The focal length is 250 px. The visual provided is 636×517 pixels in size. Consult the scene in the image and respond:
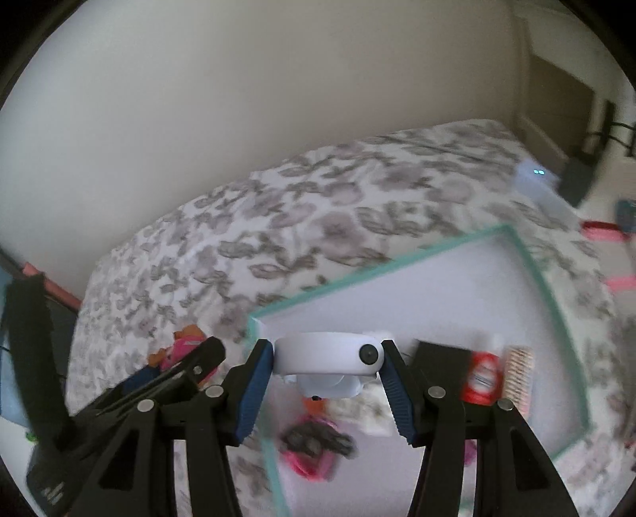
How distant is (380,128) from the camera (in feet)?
1.273

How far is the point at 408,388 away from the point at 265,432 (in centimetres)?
18.9

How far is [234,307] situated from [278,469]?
0.653 feet

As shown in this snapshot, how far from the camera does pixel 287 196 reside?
356mm

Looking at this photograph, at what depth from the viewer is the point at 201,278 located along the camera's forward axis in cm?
33.9

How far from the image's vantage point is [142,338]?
1.106 ft

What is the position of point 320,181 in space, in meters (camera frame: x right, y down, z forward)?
(-0.004, -0.149, 0.349)

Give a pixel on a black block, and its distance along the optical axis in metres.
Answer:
[441, 362], 0.160 metres

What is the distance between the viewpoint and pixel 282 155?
43.4cm

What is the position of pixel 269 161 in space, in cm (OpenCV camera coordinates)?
(-10.6, -23.8, 44.2)

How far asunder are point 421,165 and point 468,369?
280 mm

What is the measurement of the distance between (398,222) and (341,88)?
10.94 inches

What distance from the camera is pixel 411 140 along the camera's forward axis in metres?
0.332

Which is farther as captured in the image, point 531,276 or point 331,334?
point 531,276

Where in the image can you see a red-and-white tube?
(483,374)

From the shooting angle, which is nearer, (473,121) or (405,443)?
(405,443)

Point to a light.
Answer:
[534,176]

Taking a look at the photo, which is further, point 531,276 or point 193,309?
point 193,309

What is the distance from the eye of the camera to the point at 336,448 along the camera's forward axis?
136mm

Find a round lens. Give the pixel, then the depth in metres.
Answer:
[330, 354], 0.100 metres

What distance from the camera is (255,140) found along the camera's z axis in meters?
0.406
